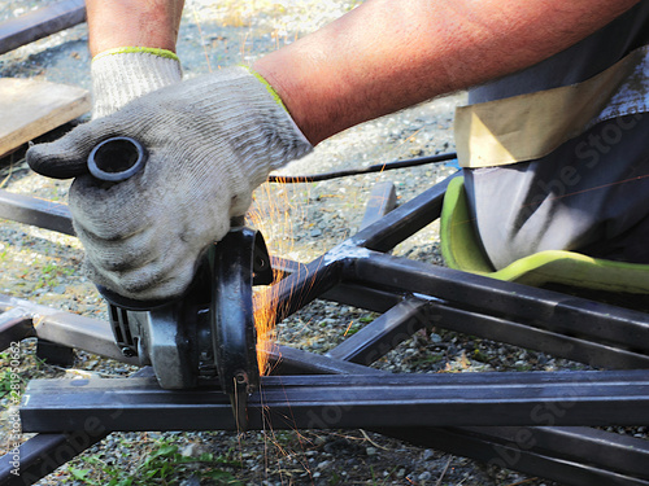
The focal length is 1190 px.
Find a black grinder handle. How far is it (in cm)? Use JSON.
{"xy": [117, 160], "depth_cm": 69.2}
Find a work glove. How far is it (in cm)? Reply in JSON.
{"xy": [173, 179], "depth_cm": 68.6}
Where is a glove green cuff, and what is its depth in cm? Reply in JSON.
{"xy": [138, 51], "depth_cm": 87.1}
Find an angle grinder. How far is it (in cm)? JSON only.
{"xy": [200, 312], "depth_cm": 76.2}
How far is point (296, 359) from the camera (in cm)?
86.9
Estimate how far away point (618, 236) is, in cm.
97.7
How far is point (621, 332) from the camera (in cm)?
87.7
